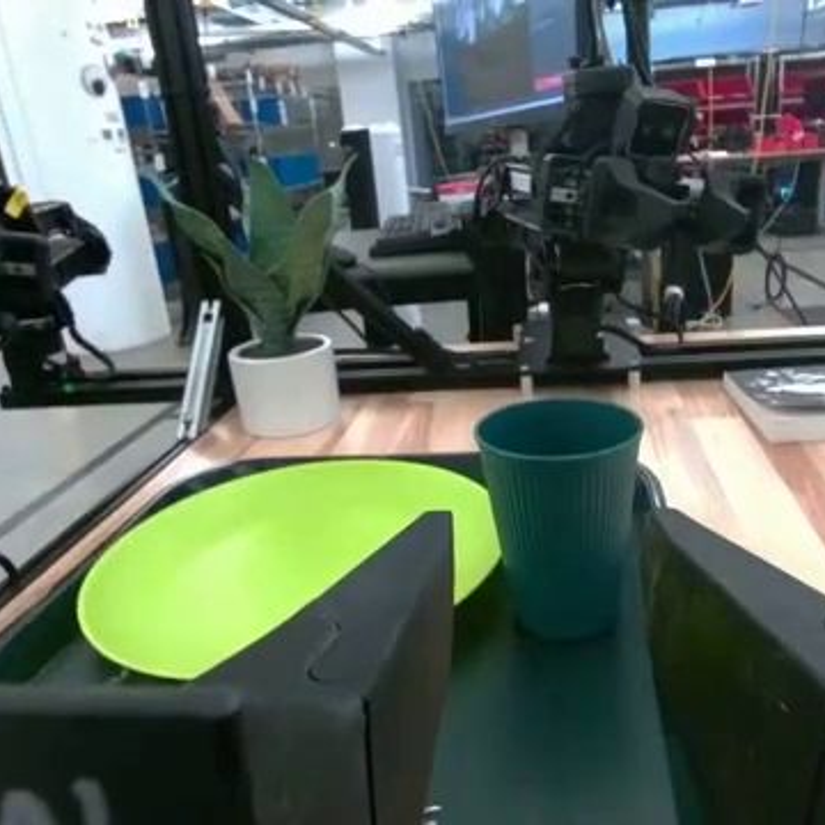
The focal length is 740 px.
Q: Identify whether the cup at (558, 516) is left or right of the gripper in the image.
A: right
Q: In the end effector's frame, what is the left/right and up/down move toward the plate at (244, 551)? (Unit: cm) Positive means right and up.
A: -16.4, -19.4
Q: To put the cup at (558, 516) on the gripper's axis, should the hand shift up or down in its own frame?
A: down
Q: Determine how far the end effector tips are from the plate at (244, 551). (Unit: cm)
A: 41.2
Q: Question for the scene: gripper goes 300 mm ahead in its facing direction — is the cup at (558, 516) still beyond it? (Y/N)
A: N
